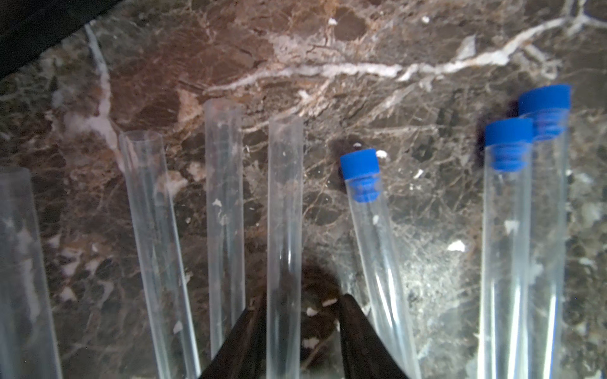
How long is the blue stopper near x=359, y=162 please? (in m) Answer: approximately 0.021 m
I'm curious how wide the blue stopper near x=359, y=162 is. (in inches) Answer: approximately 0.5 in
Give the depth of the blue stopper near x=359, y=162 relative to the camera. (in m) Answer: approximately 0.090 m
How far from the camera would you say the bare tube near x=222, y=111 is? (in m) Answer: approximately 0.100 m
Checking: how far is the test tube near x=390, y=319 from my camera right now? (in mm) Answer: approximately 99 mm
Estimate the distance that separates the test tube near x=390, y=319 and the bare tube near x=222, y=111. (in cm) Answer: approximately 12.0 cm
